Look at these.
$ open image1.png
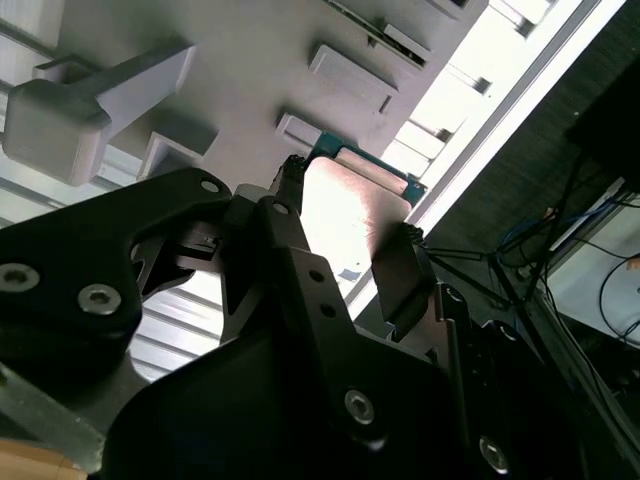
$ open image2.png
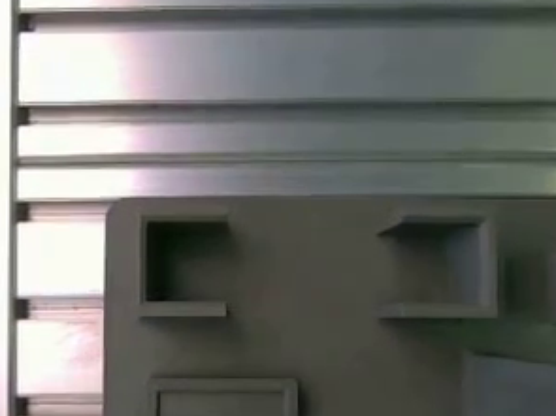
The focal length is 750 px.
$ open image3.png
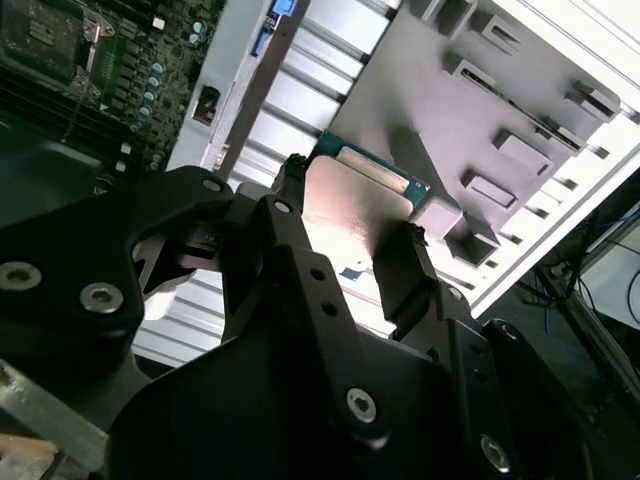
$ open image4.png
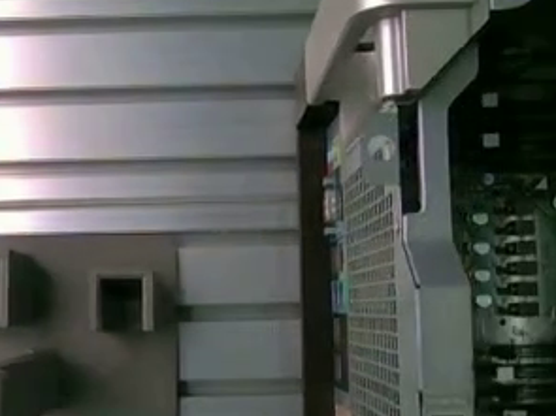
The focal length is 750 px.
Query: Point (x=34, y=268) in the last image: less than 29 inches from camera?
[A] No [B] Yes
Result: B
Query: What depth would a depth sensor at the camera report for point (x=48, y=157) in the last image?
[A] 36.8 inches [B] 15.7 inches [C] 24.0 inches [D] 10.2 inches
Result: B
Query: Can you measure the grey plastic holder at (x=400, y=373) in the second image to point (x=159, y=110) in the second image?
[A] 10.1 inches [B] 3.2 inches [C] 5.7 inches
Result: C
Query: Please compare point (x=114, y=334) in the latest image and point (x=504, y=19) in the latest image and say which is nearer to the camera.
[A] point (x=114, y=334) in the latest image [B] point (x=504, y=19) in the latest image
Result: B
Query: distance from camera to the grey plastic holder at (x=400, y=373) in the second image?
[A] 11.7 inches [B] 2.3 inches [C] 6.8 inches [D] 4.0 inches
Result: A
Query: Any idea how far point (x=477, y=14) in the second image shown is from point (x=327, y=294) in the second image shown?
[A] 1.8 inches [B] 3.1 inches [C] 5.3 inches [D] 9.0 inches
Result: C
